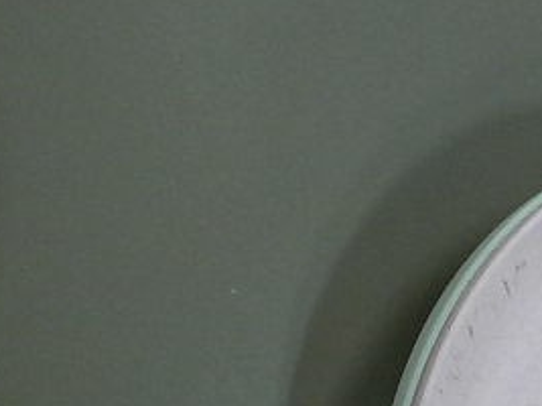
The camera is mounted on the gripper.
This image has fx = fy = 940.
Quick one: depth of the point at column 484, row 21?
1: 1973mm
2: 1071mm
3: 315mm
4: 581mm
3: 315mm
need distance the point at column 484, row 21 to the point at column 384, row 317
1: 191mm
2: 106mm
2: 106mm
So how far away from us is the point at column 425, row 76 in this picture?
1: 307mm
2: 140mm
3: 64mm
1: 307mm
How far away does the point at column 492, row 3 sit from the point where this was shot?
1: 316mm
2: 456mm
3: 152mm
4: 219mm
1: 316mm
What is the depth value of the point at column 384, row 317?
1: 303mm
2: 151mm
1: 303mm
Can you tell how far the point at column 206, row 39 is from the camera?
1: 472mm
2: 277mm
2: 277mm
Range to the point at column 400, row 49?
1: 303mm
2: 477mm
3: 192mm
1: 303mm
